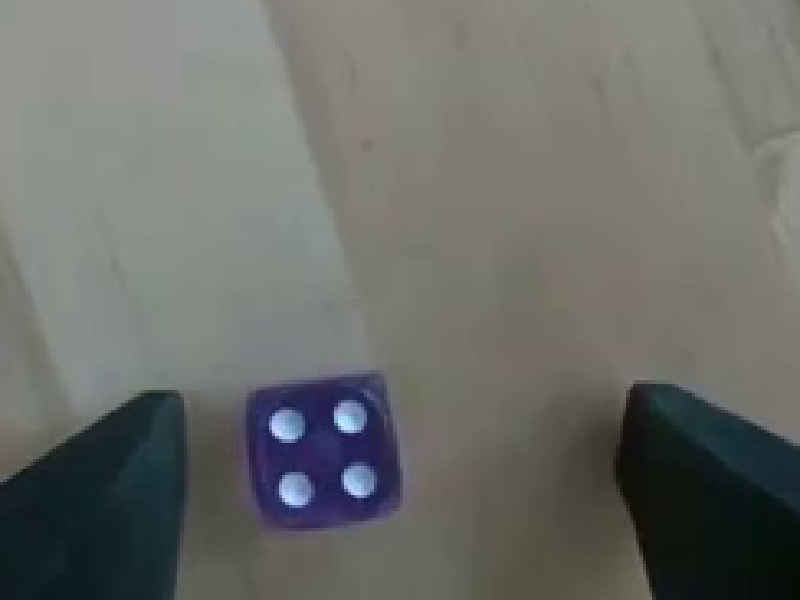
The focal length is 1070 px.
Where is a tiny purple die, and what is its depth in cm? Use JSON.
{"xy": [326, 454], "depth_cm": 9.7}
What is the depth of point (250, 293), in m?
0.11
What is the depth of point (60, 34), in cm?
11.4
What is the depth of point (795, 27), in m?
0.11
